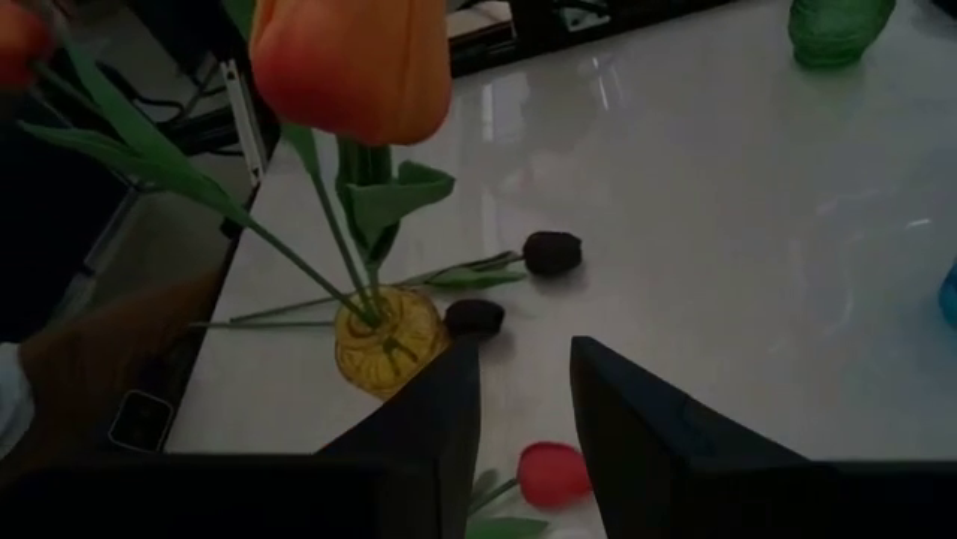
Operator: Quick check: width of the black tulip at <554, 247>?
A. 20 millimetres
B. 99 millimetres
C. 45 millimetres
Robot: C
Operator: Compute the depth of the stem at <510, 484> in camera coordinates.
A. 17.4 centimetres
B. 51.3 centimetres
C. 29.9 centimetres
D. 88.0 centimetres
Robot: C
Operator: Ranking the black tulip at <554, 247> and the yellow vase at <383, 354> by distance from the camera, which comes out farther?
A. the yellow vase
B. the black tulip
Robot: B
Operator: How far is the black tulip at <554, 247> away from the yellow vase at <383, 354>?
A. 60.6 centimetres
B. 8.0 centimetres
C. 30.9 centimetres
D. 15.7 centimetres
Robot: D
